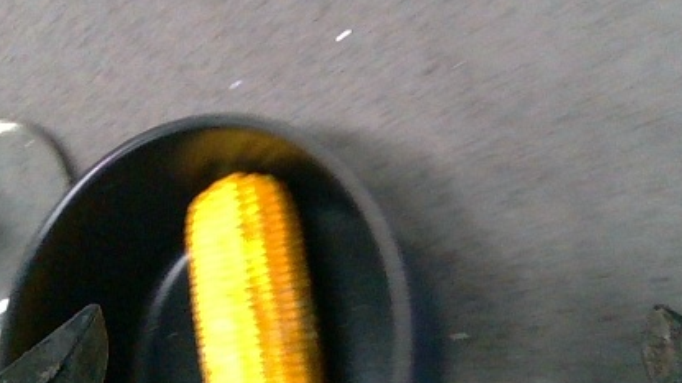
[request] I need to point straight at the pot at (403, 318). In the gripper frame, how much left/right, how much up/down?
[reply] right 0.022 metres, down 0.072 metres
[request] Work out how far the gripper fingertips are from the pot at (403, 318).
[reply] 0.109 metres
